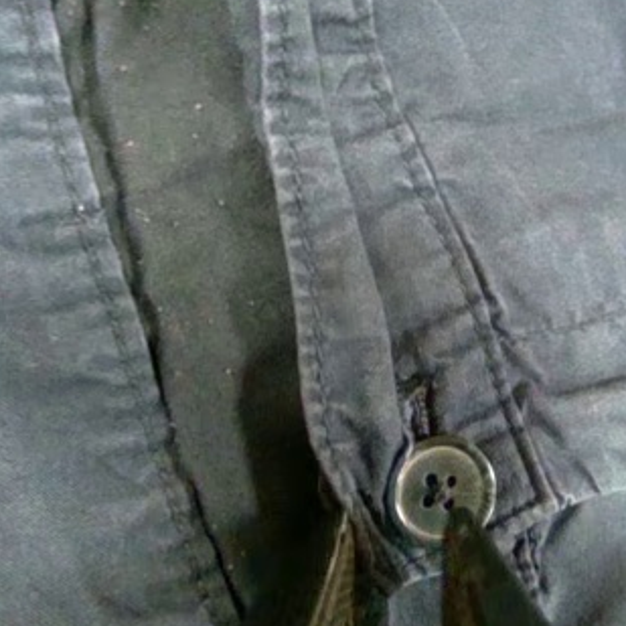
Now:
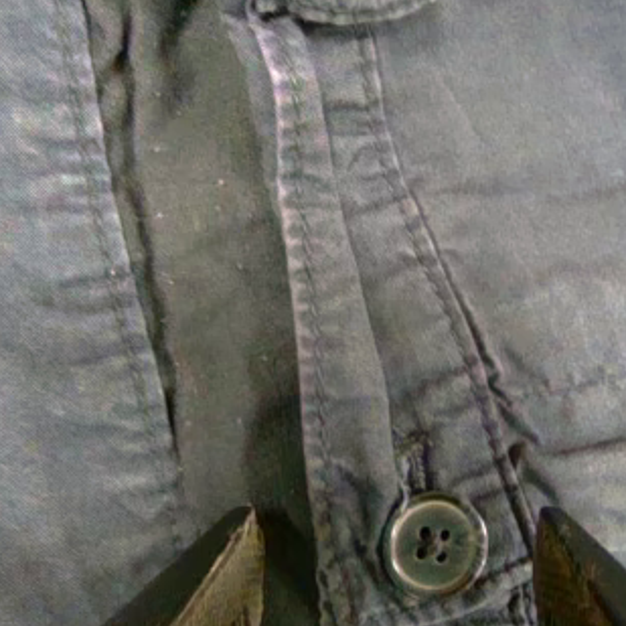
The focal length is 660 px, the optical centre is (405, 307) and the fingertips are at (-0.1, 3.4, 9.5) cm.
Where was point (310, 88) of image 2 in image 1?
out of view
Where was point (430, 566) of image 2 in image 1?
[437, 514]
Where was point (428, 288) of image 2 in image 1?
[427, 222]
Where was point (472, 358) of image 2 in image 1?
[474, 295]
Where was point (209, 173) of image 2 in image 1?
[184, 96]
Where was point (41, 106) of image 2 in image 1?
out of view
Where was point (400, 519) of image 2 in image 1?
[405, 466]
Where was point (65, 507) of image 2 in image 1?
[45, 472]
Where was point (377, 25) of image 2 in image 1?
out of view
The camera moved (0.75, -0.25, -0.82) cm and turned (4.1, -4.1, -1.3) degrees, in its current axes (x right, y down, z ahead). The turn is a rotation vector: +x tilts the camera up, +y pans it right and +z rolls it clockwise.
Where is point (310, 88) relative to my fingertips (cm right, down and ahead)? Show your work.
In image 1: out of view, so can't triangulate
Depth by eye ≈ 10.5 cm
Right of the camera = (x - centre x) · depth / focal length = (310 - 405) · 10.5 / 660 = -1.5 cm
Down from the camera = (y - centre y) · depth / focal length = (88 - 307) · 10.5 / 660 = -3.5 cm
Offset = (right, down, depth) - fingertips = (-1.5, -3.5, 10.5) - (-0.1, 3.4, 9.5) = (-1.4, -6.9, 1.0) cm
Between the fingers? no
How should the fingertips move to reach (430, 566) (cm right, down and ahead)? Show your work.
In image 1: (437, 514)
Lens distortion: small
Corrected for the turn = (437, 514) rotated by (-4.1, 4.1, 1.3) degrees = (481, 570)
Shift in x = 481 - 430 = 51 px
Pixels from centre = 481 - 405 = 76 px
Depth = (focal length · move right - pixels from centre · move ahead) / shift = (660 · 0.75 - 76 · (-0.82)) / 51 = (495 - (-62.32)) / 51 = 557.32 / 51 = 10.9 cm
Right of the camera = (x - centre x) · depth / focal length = (430 - 405) · 10.9 / 660 = 0.4 cm
Down from the camera = (y - centre y) · depth / focal length = (566 - 307) · 10.9 / 660 = 4.3 cm
Offset = (right, down, depth) - fingertips = (0.4, 4.3, 10.9) - (-0.1, 3.4, 9.5) = (0.5, 0.9, 1.4) cm
Between the fingers? maybe
